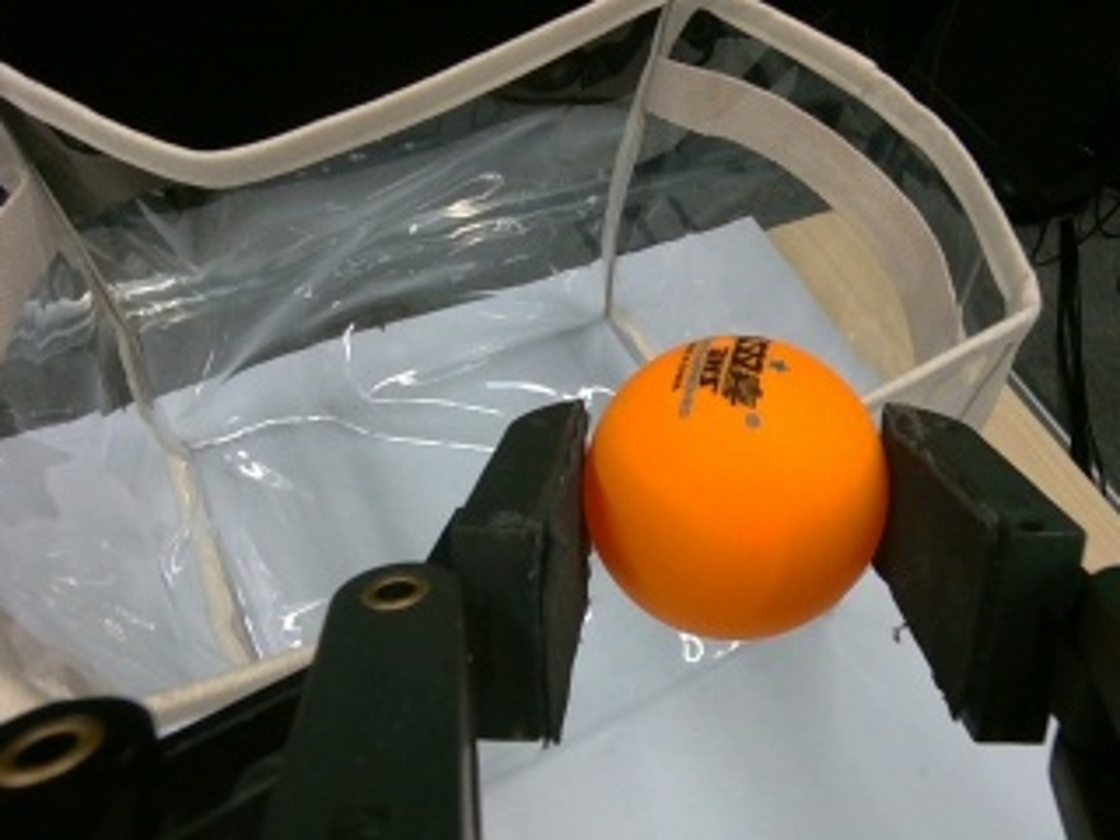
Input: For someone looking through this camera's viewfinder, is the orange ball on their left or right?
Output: Right
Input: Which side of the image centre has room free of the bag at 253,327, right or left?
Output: Right
